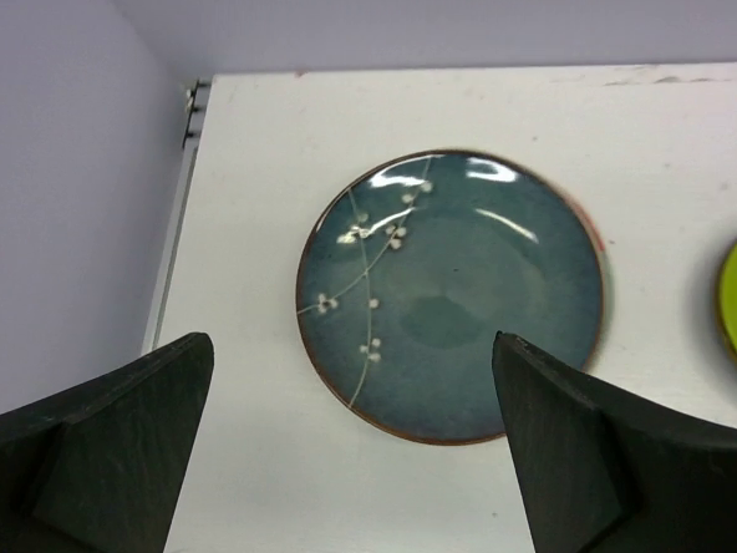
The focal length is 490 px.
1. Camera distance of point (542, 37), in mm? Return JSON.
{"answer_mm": 406}
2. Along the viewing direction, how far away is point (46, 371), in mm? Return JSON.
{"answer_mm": 358}
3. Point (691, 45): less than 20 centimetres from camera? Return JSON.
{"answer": false}
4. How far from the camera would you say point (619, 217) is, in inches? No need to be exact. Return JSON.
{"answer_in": 15}
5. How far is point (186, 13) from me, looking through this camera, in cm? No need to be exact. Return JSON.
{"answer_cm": 42}
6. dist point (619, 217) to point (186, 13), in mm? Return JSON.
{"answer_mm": 396}
